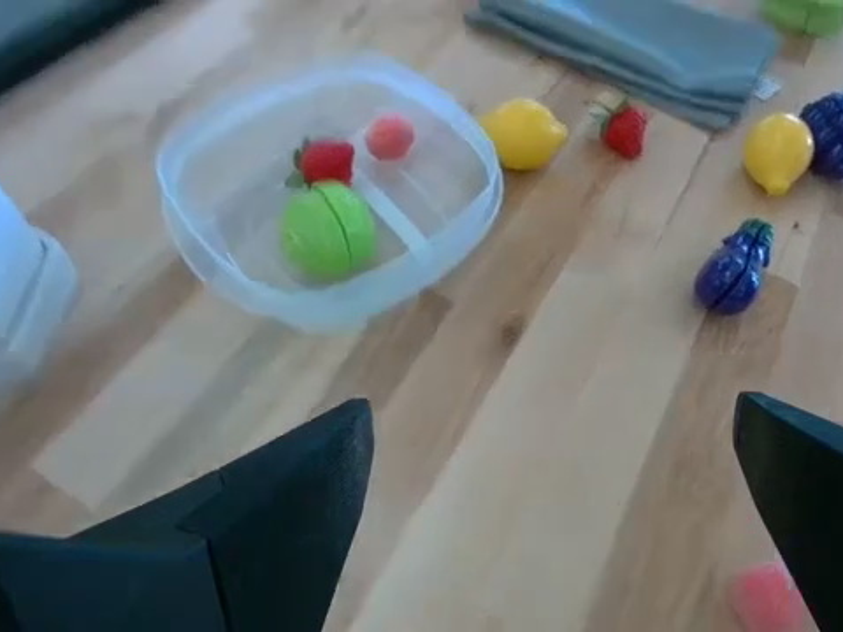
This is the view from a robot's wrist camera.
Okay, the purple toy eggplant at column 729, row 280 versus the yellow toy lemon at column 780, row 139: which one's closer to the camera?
The purple toy eggplant.

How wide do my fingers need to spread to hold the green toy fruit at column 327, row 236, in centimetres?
4.9 centimetres.

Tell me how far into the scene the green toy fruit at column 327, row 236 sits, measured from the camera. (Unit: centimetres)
30.0 centimetres.

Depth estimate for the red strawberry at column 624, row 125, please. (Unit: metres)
0.385 metres.

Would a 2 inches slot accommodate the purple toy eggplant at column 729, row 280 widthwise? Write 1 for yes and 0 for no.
1

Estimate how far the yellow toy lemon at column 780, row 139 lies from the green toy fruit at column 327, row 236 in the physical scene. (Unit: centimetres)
29.3 centimetres.

